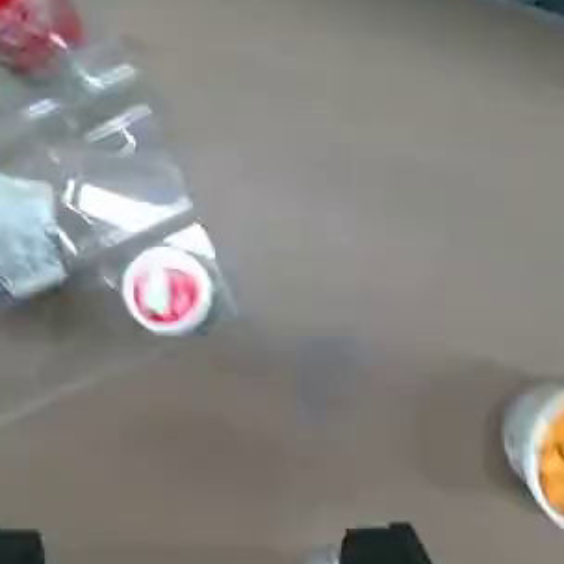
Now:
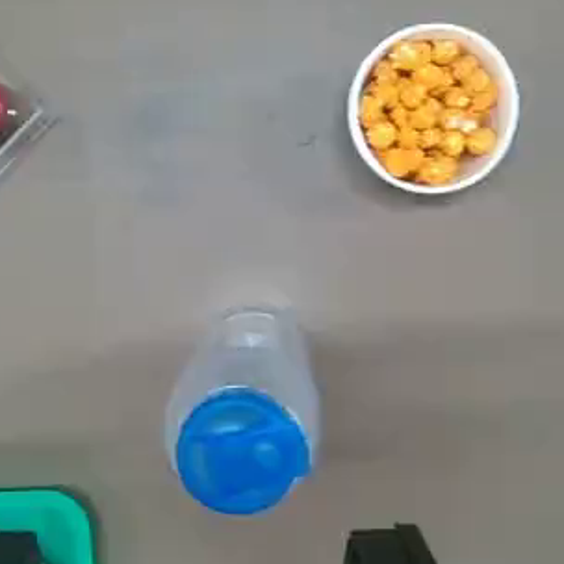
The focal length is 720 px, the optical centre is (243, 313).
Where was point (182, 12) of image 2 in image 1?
[393, 267]
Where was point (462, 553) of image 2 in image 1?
out of view
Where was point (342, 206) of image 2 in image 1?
[470, 489]
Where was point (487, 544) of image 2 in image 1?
out of view
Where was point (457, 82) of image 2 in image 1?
out of view
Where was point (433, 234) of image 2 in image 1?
[539, 540]
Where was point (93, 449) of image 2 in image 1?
out of view
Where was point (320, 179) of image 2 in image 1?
[459, 458]
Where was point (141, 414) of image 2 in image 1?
out of view
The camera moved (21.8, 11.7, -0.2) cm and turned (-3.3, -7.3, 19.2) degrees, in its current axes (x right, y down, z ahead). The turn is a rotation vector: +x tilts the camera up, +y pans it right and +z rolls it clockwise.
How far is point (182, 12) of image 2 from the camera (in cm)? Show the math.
Same point in image 1: (393, 267)
Lens distortion: small
Corrected for the turn = (393, 267) rotated by (3.3, 7.3, -19.2) degrees = (460, 159)
Parallax in x = 460 − 182 = 278 px
Pixels from centre = 460 − 243 = 217 px
Depth = (focal length × move right − pixels from centre × move ahead) / parallax = (720 × 21.8 − 217 × (-0.2)) / 278 = (15696 − (-43.4)) / 278 = 15739.4 / 278 = 56.6 cm
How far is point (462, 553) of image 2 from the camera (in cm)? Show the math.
Same point in image 1: out of view, so can't triangulate
Estimated depth ≈ 61.5 cm
